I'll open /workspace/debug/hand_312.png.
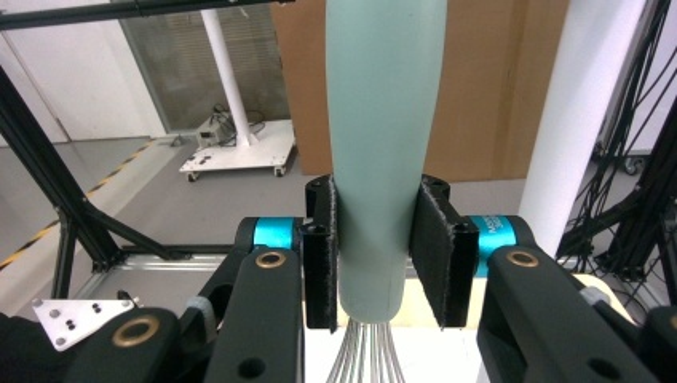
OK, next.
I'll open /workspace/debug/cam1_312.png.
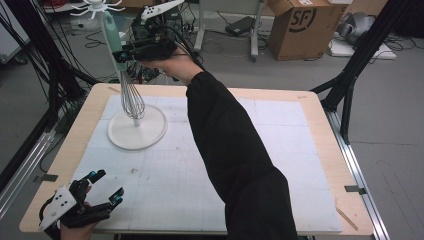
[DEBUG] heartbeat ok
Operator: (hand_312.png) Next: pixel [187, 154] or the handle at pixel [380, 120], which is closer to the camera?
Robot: The handle at pixel [380, 120] is closest.
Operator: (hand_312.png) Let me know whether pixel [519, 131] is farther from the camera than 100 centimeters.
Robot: Yep
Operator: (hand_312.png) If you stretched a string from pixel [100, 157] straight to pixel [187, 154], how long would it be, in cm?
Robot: Close to 79 centimeters.
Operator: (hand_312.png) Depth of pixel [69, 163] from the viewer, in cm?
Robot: Somewhere near 270 centimeters.
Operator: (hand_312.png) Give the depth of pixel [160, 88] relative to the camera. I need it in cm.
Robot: Looks like 270 centimeters.
